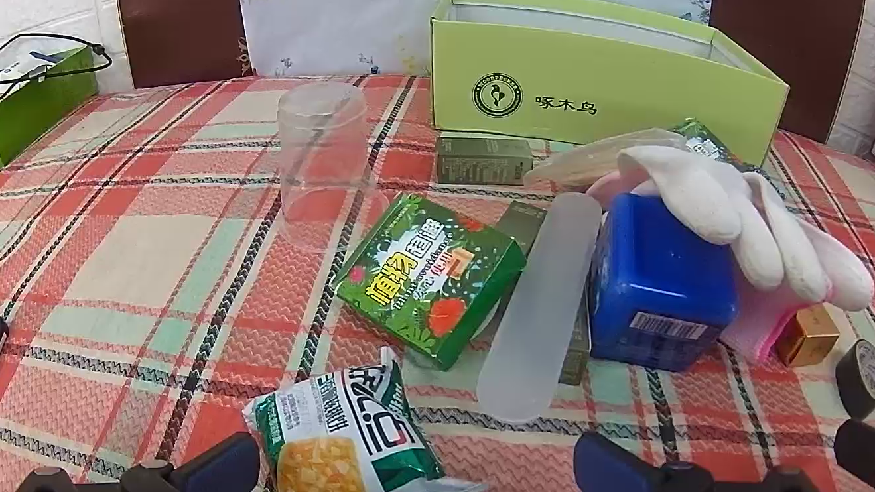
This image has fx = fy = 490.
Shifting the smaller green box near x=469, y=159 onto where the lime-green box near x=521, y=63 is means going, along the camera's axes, 40 mm right, 78 mm up and 11 mm forward.
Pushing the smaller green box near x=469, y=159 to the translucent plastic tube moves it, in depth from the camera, closer
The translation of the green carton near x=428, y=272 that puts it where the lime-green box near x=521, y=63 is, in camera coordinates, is 68 mm right, 157 mm up and 96 mm forward.
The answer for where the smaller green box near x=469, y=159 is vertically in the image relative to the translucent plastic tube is up.
